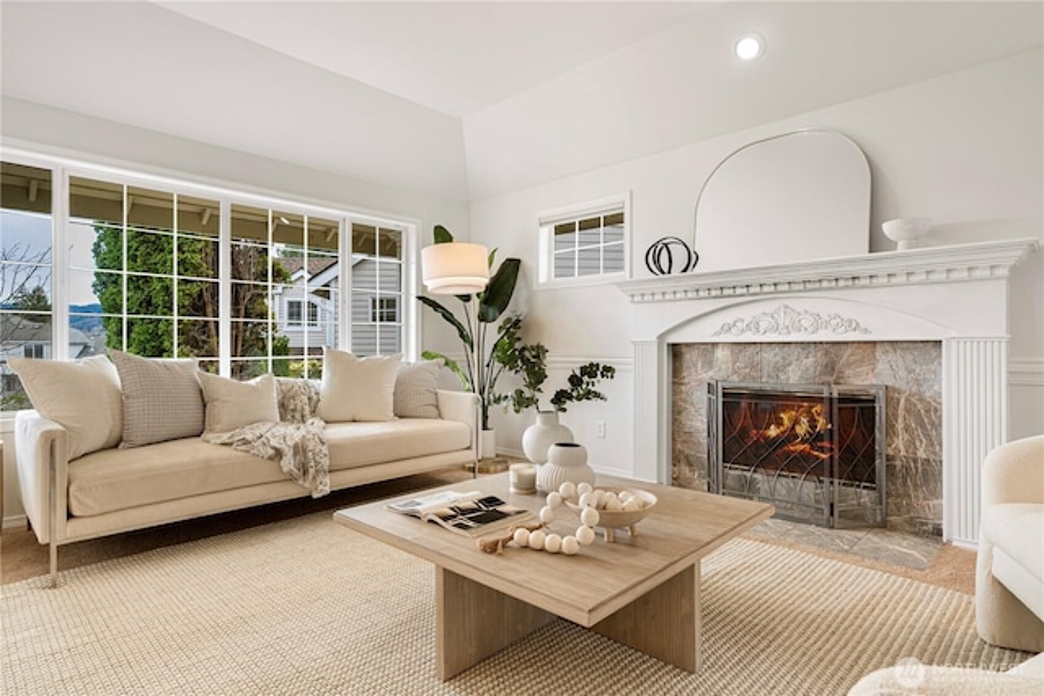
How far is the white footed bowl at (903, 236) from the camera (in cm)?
290.8
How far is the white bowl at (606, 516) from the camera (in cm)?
163.0
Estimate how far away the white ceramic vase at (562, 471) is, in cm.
211.7
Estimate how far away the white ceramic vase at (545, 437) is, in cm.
250.0
